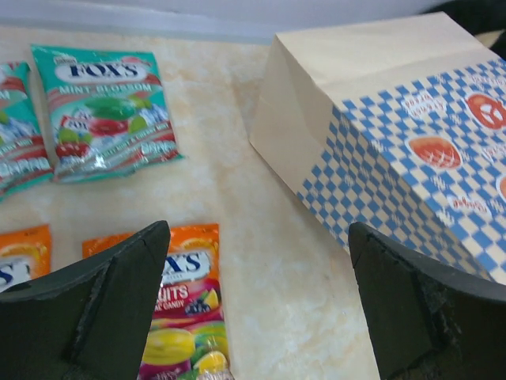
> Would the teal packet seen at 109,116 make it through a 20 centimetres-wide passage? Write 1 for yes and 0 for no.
1
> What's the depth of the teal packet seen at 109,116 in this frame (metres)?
That's 0.333 metres.
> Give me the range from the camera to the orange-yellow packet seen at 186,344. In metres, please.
Estimated at 0.284 metres.
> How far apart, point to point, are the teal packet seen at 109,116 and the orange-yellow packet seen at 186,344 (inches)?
Roughly 9.7 inches in a straight line.
